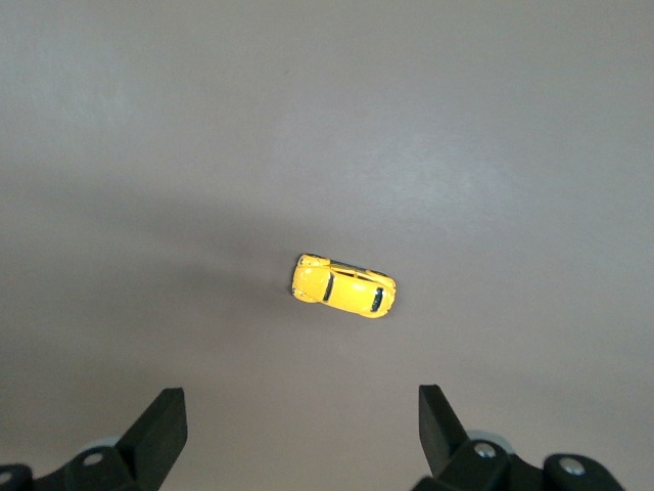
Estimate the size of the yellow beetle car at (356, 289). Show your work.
Actual size ≈ 10.1 cm
Edges: (295, 274), (394, 299)
Size in the image = sqrt((394 - 295)^2 + (299 - 274)^2) = 102 px
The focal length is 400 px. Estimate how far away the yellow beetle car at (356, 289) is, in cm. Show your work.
Distance = focal length * actual size / size in the image = 400 * 10.1 / 102 = 39.6 cm
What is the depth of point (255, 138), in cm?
40.0
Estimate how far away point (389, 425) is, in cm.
43.6
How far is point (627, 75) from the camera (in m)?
0.39
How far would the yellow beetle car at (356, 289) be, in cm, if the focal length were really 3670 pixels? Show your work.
Distance = focal length * actual size / size in the image = 3670 * 10.1 / 102 = 363.4 cm
